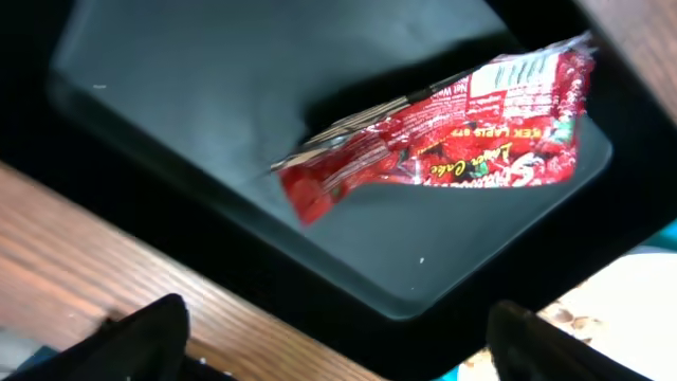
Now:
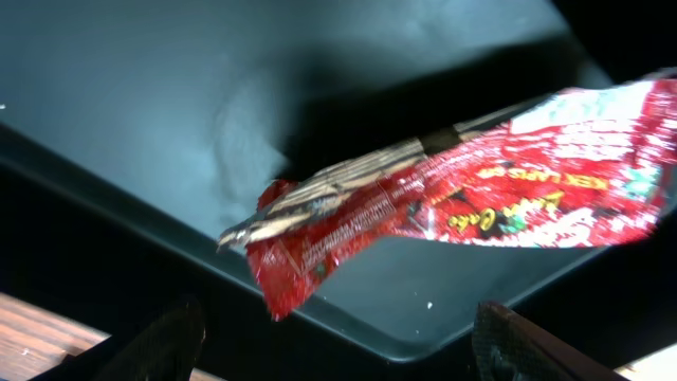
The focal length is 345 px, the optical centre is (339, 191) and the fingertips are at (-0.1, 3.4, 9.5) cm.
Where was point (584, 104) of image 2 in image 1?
[517, 71]
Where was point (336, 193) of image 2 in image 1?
[348, 132]
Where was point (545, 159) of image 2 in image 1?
[497, 119]
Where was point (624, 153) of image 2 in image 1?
[549, 109]
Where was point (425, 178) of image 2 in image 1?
[411, 132]
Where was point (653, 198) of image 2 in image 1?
[572, 141]
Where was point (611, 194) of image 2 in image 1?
[545, 140]
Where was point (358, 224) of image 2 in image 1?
[363, 161]
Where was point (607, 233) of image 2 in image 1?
[546, 172]
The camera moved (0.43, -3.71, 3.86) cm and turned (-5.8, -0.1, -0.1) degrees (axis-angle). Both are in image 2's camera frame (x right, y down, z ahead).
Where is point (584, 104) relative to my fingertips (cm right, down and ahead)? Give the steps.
Match in image 1: (517, 71)
Lens distortion: small
Without the rotation = (517, 71) rotated by (5.8, 0.1, 0.1) degrees = (525, 30)
Parallax in y = 30 - 104 = -74 px
Pixels from centre = 30 - 191 = -161 px
Depth = (focal length * move down - pixels from centre * move ahead) / parallax = (345 * (-3.71) - (-161) * 3.86) / (-74) = (-1279.95 - (-621.46)) / (-74) = -658.49 / (-74) = 8.9 cm
Right of the camera = (x - centre x) * depth / focal length = (584 - 339) * 8.9 / 345 = 6.3 cm
Down from the camera = (y - centre y) * depth / focal length = (104 - 191) * 8.9 / 345 = -2.2 cm
Offset = (right, down, depth) - fingertips = (6.3, -2.2, 8.9) - (-0.1, 3.4, 9.5) = (6.4, -5.6, -0.6) cm
Between the fingers? no
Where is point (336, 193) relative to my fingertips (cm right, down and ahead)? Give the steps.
Match in image 1: (348, 132)
Lens distortion: small
Without the rotation = (348, 132) rotated by (5.8, 0.1, 0.1) degrees = (349, 95)
Parallax in y = 95 - 193 = -98 px
Pixels from centre = 95 - 191 = -96 px
Depth = (focal length * move down - pixels from centre * move ahead) / parallax = (345 * (-3.71) - (-96) * 3.86) / (-98) = (-1279.95 - (-370.56)) / (-98) = -909.39 / (-98) = 9.3 cm
Right of the camera = (x - centre x) * depth / focal length = (336 - 339) * 9.3 / 345 = -0.1 cm
Down from the camera = (y - centre y) * depth / focal length = (193 - 191) * 9.3 / 345 = 0.1 cm
Offset = (right, down, depth) - fingertips = (-0.1, 0.1, 9.3) - (-0.1, 3.4, 9.5) = (0.0, -3.3, -0.2) cm
Between the fingers? no
